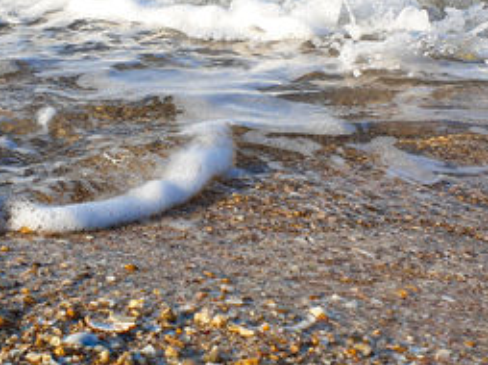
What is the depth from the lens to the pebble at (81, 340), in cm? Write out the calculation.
Edge pixels: (63, 339), (99, 339)
Real size parallel to the image plane: about 7.4 cm
Apparent size = 99 - 63 = 36 px
Focal length: about 720 px
Depth = focal length * real size / apparent size = 720 * 7.4 / 36 = 148.0 cm
